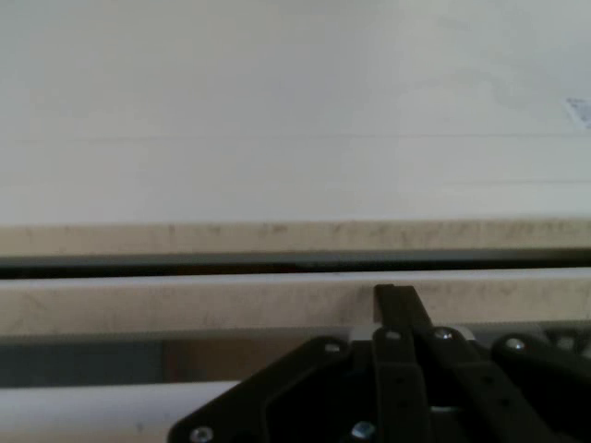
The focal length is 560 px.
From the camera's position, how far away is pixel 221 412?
0.350 ft

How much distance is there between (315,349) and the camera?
13.1 centimetres

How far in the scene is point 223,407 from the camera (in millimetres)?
108

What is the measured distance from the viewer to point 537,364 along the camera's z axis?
0.127 m
